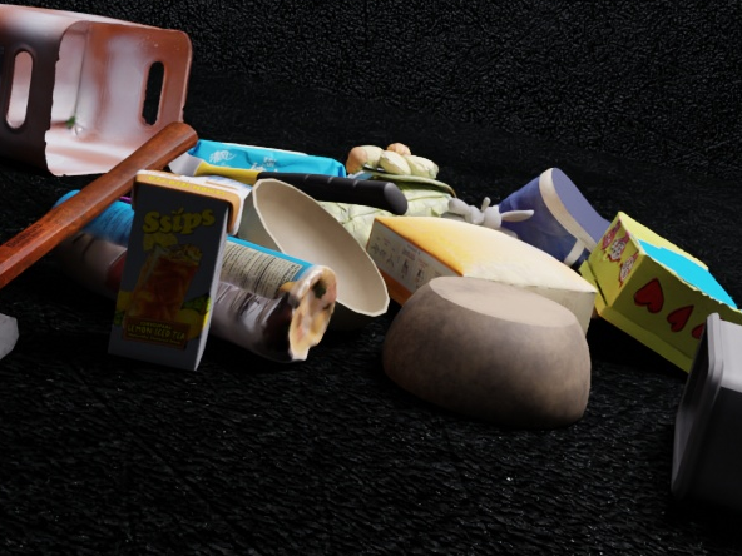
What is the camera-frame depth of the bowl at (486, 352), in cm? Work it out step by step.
Opposite edges: (386, 334), (591, 386)
Physical size across the view ≈ 16.3 cm
Apparent size = √((591 - 386)² + (386 - 334)²) = 211 px
Focal length ≈ 1150 px
Depth = focal length · physical size / apparent size = 1150 · 16.3 / 211 = 88.8 cm
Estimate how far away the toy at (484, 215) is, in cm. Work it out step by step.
Opposite edges: (447, 199), (527, 219)
Physical size across the view ≈ 8.6 cm
Apparent size = √((527 - 447)² + (219 - 199)²) = 82 px
Depth = focal length · physical size / apparent size = 1150 · 8.6 / 82 = 120.6 cm
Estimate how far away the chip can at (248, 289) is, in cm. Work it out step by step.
Opposite edges: (71, 238), (328, 326)
Physical size across the view ≈ 20.7 cm
Apparent size = √((328 - 71)² + (326 - 238)²) = 272 px
Depth = focal length · physical size / apparent size = 1150 · 20.7 / 272 = 87.5 cm
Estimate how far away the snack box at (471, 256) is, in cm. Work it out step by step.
Opposite edges: (368, 253), (591, 285)
Physical size across the view ≈ 21.4 cm
Apparent size = √((591 - 368)² + (285 - 253)²) = 225 px
Depth = focal length · physical size / apparent size = 1150 · 21.4 / 225 = 109.4 cm
